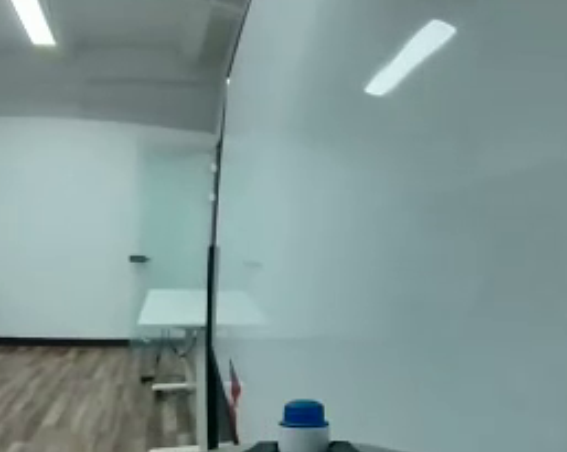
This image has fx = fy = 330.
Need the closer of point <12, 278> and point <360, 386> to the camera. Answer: Point <360, 386>.
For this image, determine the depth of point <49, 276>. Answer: 316 centimeters.
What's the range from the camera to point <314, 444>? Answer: 9 centimeters.
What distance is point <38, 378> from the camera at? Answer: 231 centimeters.
